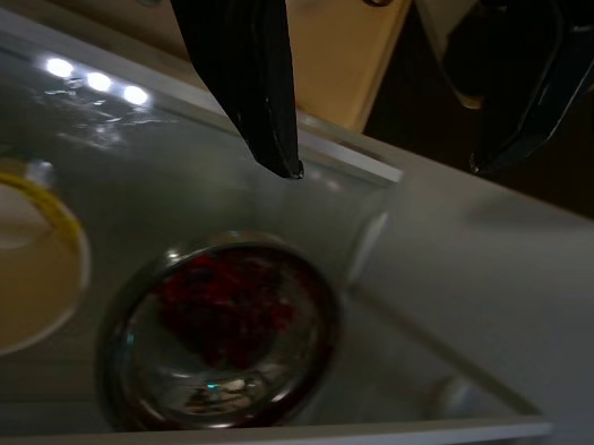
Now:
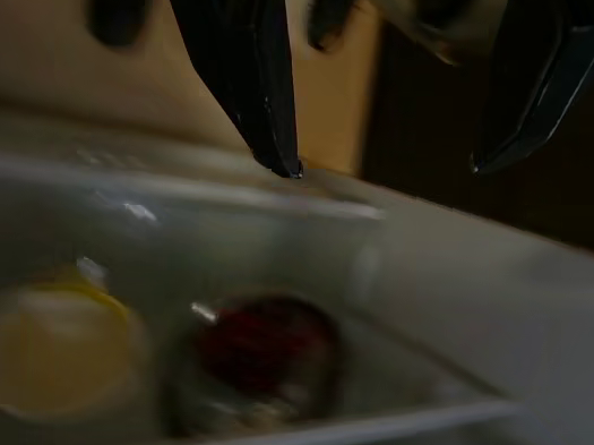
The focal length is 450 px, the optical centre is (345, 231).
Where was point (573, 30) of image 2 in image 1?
on the gripper
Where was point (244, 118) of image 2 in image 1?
on the gripper
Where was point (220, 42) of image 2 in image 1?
on the gripper
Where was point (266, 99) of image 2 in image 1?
on the gripper
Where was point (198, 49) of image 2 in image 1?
on the gripper
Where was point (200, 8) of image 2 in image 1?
on the gripper
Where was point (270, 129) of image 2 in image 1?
on the gripper
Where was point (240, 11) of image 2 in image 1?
on the gripper
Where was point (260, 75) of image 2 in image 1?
on the gripper
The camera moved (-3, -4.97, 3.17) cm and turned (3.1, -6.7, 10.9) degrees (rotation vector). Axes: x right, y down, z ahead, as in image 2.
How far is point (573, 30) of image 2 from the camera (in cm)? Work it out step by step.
Same point in image 1: it moves with the camera, so can't triangulate
Estimated depth ≈ 7.0 cm
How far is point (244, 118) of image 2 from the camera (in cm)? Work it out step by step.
Same point in image 1: it moves with the camera, so can't triangulate
Estimated depth ≈ 8.6 cm
